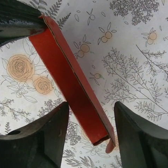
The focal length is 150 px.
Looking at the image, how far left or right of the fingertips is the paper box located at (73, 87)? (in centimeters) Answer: 1.6 centimeters left
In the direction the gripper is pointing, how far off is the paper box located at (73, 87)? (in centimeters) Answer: 0.5 centimeters
